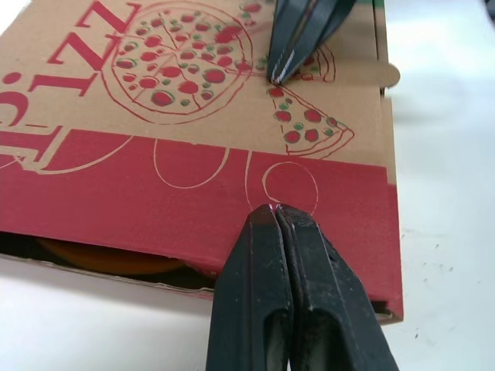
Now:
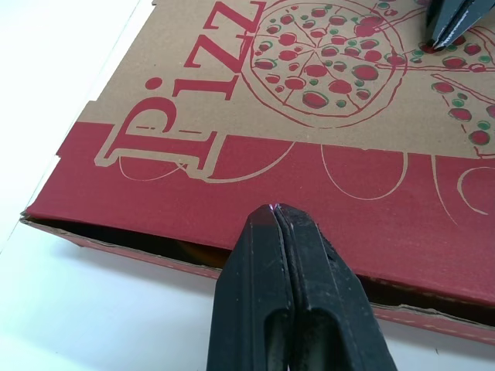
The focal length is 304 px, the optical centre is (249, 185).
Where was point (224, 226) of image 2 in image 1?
[35, 216]
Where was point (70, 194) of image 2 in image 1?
out of view
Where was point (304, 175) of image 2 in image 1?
[126, 168]
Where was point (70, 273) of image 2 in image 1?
out of view
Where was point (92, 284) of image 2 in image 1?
out of view
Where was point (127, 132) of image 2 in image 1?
out of view
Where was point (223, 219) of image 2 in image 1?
[36, 210]
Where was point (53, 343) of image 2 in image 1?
out of view
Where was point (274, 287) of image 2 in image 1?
on the gripper
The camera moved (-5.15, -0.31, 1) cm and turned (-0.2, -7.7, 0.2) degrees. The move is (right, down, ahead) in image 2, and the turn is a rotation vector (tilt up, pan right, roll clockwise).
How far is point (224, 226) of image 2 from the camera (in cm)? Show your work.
Match in image 1: (35, 216)
Lens distortion: small
With the camera's turn undone = (35, 216) rotated by (0.2, 7.7, -0.2) degrees = (91, 213)
Parallax in x = 91 − 224 = -133 px
Pixels from centre = 91 − 249 = -158 px
Depth = (focal length × move right − pixels from centre × move ahead) / parallax = (304 × (-5.15) − (-158) × 1) / (-133) = (-1565.6 − (-158)) / (-133) = -1407.6 / (-133) = 10.6 cm
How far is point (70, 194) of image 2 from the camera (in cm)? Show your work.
Match in image 1: out of view, so can't triangulate
Depth by eye ≈ 11.9 cm
